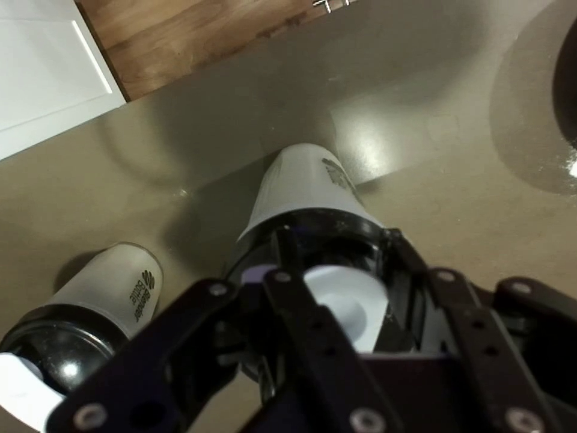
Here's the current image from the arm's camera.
Q1. Is the distance from the camera to point (504, 165) smaller than the distance from the camera to point (295, 336)?
A1. no

Q2. camera to point (82, 189) distance pls
I need it in cm.
A2. 39.2

Q3. In terms of depth, which comes first from the camera: point (422, 263) or point (214, 180)?
A3. point (422, 263)

Q4. Give the depth of point (95, 68) relative to the camera. I need it in cm.
A4. 110.6

Q5. distance from point (82, 189) to point (504, 165) (cm)?
A5. 37.2

Q6. what depth is point (503, 254) at
I need it in cm.
A6. 42.2

